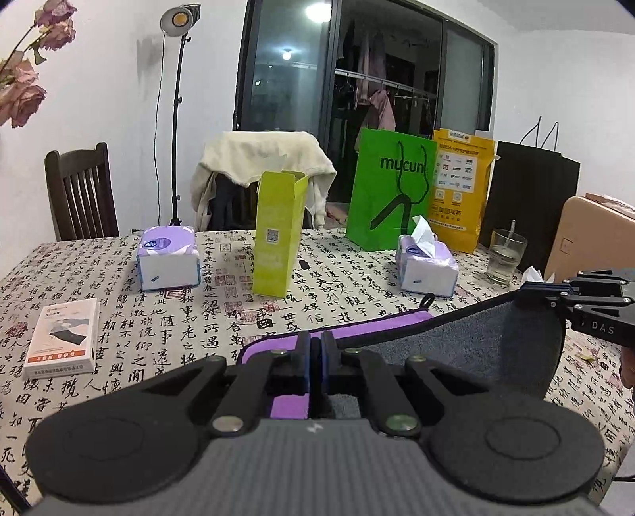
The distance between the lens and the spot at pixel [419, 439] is 2.1 inches.
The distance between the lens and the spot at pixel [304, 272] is 20.7 inches.
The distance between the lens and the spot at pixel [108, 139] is 36.5 inches.
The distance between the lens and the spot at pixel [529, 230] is 23.7 inches.
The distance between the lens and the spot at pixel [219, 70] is 57.9 inches.
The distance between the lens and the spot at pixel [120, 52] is 33.5 inches.
